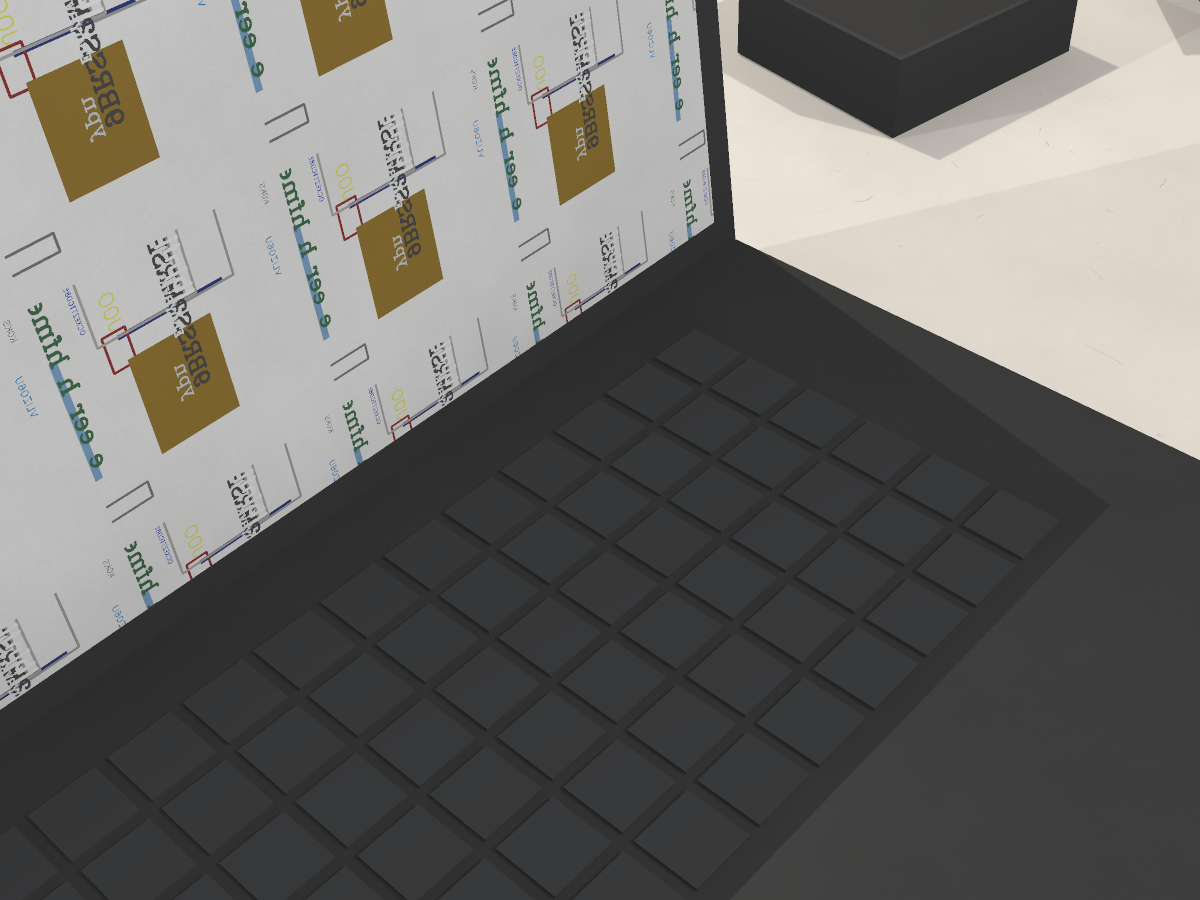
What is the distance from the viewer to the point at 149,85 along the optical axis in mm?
303

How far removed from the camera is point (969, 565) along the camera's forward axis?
14.17 inches

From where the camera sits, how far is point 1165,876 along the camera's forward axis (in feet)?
0.986

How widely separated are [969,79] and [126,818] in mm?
358

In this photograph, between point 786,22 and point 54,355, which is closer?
point 54,355

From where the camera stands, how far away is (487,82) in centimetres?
36.7

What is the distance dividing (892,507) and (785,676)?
5.8 centimetres

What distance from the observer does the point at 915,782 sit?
1.044 feet

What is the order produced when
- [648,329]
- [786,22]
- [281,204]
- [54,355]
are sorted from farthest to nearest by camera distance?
1. [786,22]
2. [648,329]
3. [281,204]
4. [54,355]

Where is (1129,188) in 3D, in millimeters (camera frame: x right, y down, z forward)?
(163, -81, 491)

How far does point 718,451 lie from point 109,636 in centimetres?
14.9

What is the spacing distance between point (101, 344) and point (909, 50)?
28.8 centimetres

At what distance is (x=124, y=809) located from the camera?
31.9cm

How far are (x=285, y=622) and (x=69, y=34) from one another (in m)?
0.135

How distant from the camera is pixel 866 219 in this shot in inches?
19.07

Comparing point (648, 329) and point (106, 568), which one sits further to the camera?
point (648, 329)

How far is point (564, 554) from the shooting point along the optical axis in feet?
1.204

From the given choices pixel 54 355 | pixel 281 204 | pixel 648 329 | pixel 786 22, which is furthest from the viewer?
pixel 786 22

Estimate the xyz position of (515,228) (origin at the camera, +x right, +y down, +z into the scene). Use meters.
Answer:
(-0.021, -0.054, 0.392)

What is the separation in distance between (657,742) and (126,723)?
0.368 feet

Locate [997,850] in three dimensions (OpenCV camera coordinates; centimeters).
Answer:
(7.6, 7.7, 30.6)

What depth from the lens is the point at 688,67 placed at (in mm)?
418

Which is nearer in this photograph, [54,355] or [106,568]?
[54,355]
